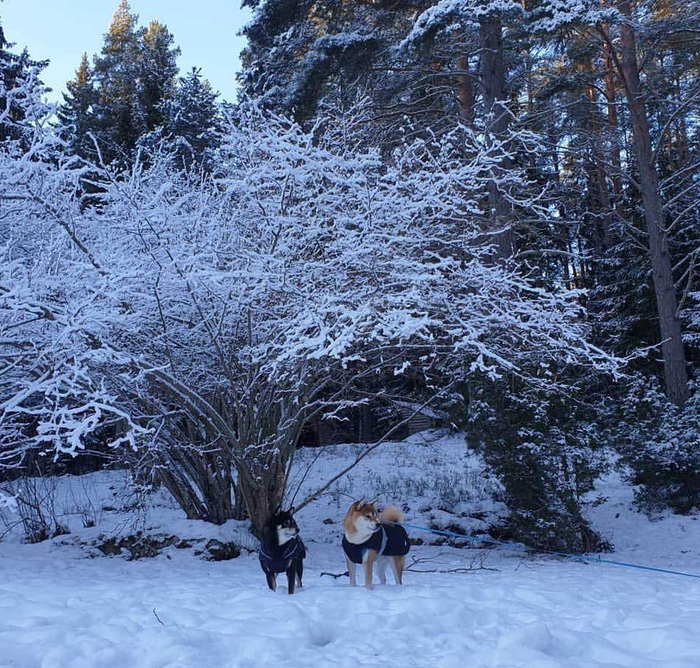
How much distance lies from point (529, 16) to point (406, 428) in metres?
12.8

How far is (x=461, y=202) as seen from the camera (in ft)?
22.8

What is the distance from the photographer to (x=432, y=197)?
6705 millimetres

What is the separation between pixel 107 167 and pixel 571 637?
6.49 m

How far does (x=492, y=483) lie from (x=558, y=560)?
10.6 ft

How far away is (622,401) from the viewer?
33.8ft

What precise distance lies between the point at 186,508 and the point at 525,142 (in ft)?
22.0

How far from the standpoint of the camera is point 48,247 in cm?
666

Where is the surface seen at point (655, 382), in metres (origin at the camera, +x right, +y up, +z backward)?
(5.04, -0.79, -10.63)

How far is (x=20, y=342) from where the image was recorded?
18.9 ft

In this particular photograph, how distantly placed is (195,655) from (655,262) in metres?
11.4

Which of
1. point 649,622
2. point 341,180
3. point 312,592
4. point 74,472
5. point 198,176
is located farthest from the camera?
point 74,472

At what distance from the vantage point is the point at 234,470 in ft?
33.9

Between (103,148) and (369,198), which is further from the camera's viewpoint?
(103,148)

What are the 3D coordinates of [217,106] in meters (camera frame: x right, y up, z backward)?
(-2.27, 3.91, -10.82)

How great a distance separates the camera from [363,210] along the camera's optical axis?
6640 millimetres

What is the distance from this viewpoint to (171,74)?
23875mm

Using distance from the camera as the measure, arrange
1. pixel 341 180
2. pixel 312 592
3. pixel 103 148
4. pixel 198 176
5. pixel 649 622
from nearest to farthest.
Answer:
pixel 649 622 < pixel 312 592 < pixel 341 180 < pixel 198 176 < pixel 103 148

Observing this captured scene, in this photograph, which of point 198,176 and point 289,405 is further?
point 198,176

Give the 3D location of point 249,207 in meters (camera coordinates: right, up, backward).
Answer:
(-1.19, 1.49, -7.49)

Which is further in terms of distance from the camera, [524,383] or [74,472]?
[74,472]

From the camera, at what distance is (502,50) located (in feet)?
34.3

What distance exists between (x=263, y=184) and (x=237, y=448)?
281 centimetres
